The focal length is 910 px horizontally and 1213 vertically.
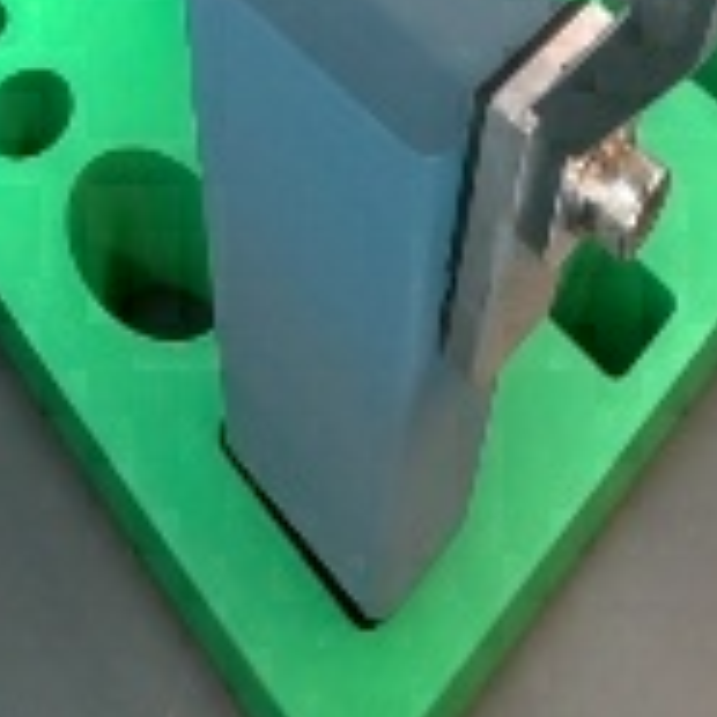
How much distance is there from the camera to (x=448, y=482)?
0.182 meters

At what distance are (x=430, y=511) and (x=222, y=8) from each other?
3.41 inches

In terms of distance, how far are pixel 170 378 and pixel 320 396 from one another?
68mm

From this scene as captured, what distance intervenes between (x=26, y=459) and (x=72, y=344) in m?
0.056

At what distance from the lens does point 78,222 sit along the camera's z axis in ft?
0.818

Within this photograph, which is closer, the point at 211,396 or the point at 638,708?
the point at 211,396

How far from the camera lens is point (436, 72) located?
120 mm

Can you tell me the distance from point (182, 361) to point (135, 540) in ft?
0.155

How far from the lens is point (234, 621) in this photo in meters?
0.195

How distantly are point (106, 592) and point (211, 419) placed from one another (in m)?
0.061

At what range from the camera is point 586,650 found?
24.5 cm

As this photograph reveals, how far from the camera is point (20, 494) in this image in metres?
0.260

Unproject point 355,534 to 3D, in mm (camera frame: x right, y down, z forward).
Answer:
(-1, 26, 180)

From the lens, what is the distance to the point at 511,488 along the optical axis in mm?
210

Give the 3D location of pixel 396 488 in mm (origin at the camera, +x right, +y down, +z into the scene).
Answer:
(6, 18, 163)

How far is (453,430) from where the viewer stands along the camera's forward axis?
0.550 ft

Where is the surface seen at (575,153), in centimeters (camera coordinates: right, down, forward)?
(2.6, -1.9, 11.1)

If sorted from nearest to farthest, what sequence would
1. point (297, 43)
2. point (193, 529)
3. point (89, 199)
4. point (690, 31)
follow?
point (690, 31) < point (297, 43) < point (193, 529) < point (89, 199)

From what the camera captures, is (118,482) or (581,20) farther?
(118,482)

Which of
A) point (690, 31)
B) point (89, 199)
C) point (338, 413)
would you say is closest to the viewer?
point (690, 31)

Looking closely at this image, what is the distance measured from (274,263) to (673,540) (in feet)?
0.508

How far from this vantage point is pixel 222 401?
21.8cm

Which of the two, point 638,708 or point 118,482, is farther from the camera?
point 638,708
